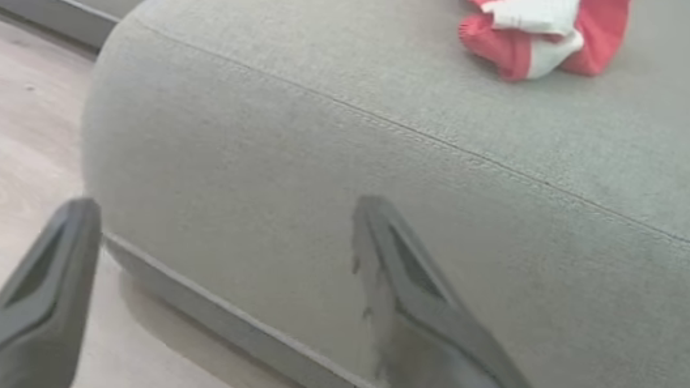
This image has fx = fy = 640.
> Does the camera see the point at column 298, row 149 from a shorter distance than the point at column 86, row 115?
yep
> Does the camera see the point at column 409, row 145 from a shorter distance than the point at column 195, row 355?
yep
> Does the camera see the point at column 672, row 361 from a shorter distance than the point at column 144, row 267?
yep
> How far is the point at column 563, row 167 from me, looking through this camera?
45.5 cm
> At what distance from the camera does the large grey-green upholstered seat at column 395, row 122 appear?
48.2 cm
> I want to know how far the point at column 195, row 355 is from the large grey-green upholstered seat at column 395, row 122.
36.7 cm
